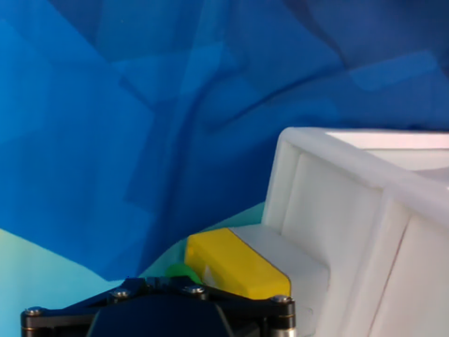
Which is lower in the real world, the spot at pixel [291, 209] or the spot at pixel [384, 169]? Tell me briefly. It's the spot at pixel [291, 209].
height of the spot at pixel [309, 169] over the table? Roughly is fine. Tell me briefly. Its height is 31 mm.
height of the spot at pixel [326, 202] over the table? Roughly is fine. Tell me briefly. It's 52 mm up.
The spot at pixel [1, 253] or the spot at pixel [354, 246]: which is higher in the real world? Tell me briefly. It's the spot at pixel [354, 246].
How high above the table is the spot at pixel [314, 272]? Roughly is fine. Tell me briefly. It's 68 mm up.
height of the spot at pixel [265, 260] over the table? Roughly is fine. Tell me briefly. Its height is 52 mm.
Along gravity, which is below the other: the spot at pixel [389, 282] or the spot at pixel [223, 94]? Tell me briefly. It's the spot at pixel [223, 94].
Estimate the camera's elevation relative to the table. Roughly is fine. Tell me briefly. It's 248 mm up.
